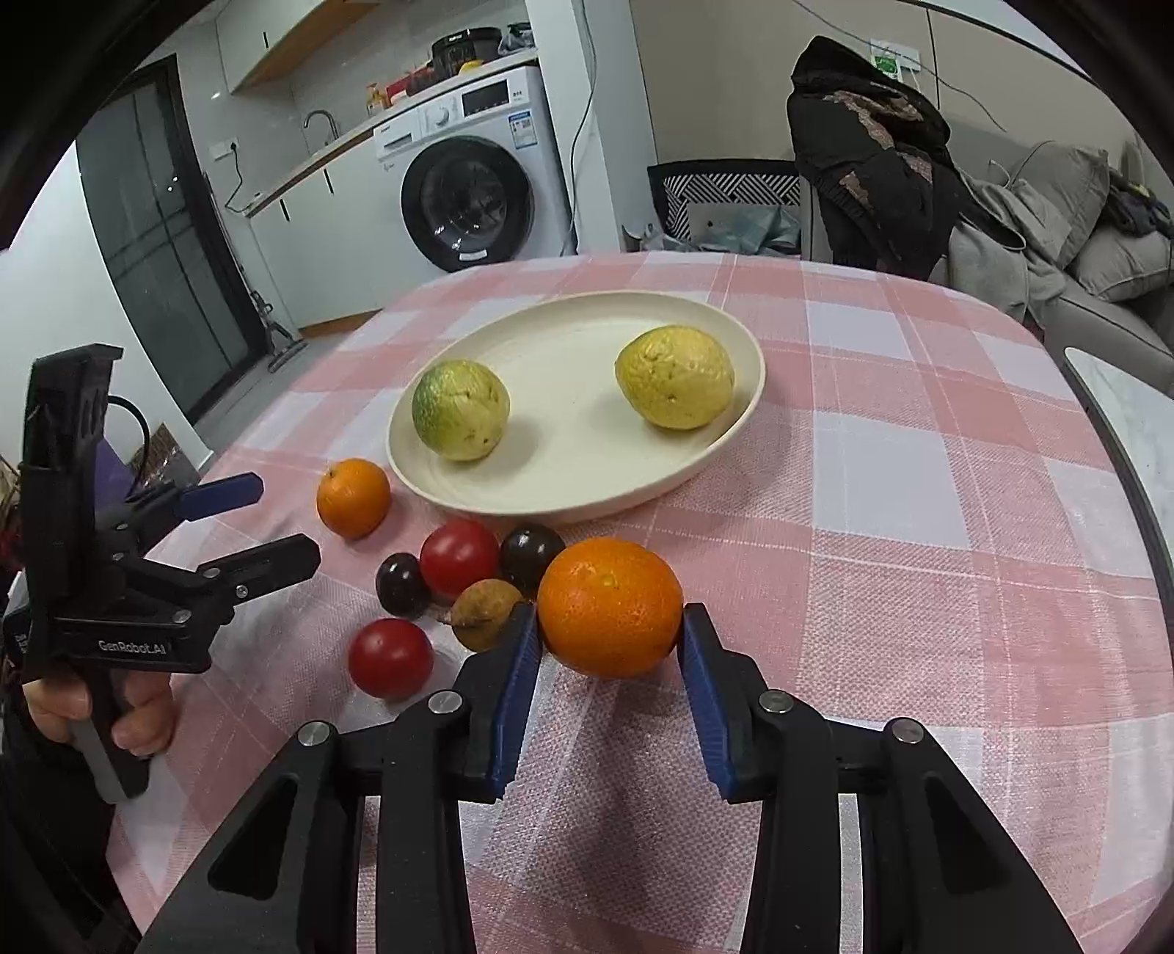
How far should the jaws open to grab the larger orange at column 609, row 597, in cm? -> 3.7 cm
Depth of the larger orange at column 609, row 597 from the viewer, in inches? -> 4.2 in
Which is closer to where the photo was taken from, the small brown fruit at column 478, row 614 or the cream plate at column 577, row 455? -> the small brown fruit
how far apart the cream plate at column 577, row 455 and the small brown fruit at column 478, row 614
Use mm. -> 95 mm
